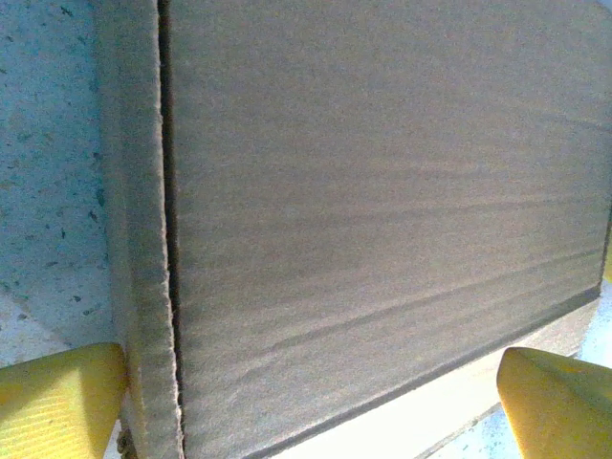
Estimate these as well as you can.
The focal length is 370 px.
Which of the spot at (556, 76) and the box @ (382, 191) is the camera farther from?
=> The spot at (556, 76).
I'm checking: the spot at (513, 272) further than 42 cm from the camera? Write 1 for yes and 0 for no.
=> 0
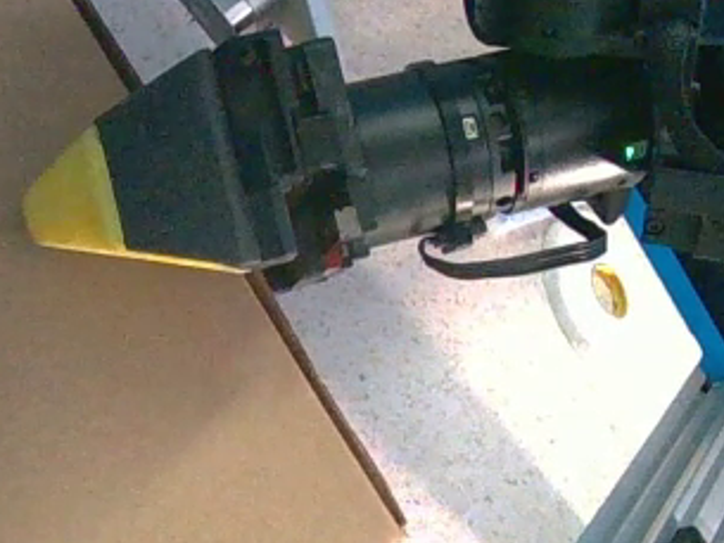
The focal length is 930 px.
Which of the spot at (547, 143) and the spot at (160, 171) is the camera farther from?
=> The spot at (547, 143).
I'm checking: the spot at (134, 387) further than 15 cm from the camera? Write 1 for yes and 0 for no.
=> 1
